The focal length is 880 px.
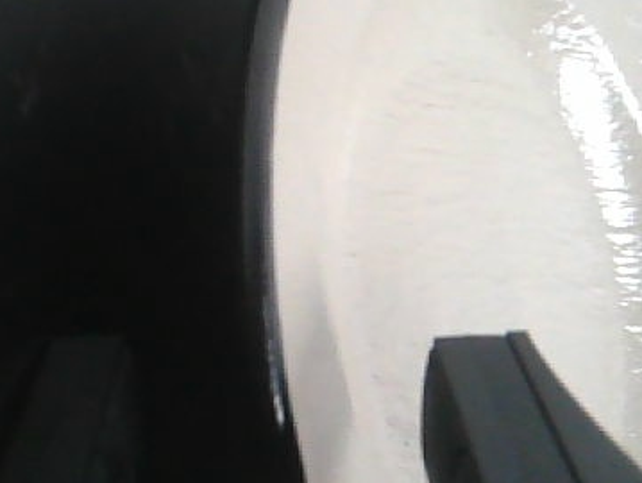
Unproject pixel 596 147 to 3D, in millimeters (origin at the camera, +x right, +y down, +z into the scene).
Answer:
(77, -27, 255)

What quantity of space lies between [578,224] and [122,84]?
0.141m

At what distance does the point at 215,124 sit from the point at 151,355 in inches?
1.98

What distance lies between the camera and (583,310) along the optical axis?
0.241 metres

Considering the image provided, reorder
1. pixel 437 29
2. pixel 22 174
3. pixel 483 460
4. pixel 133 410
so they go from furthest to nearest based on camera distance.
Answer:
pixel 437 29, pixel 22 174, pixel 133 410, pixel 483 460

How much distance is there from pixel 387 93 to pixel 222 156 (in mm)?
37

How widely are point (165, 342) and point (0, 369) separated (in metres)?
0.039

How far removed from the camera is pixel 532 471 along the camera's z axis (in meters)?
0.085

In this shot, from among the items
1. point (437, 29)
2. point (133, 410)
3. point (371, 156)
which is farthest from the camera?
point (437, 29)

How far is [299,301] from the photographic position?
125 mm

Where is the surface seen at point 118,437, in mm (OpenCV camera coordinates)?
(-22, 22, 100)

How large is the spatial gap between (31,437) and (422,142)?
12.5 cm

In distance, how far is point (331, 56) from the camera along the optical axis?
14.6 cm

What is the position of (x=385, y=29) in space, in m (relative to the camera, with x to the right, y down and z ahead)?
(0.013, -0.043, 0.180)

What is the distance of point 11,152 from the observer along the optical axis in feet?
0.430

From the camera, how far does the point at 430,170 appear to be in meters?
0.196

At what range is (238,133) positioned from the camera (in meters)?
0.180

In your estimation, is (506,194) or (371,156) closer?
(371,156)

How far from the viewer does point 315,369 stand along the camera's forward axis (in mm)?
127

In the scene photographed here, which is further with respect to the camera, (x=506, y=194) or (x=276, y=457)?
(x=506, y=194)

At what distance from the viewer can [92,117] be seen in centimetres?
14.6

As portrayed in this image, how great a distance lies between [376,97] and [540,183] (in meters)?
0.072

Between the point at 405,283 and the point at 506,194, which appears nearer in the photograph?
the point at 405,283
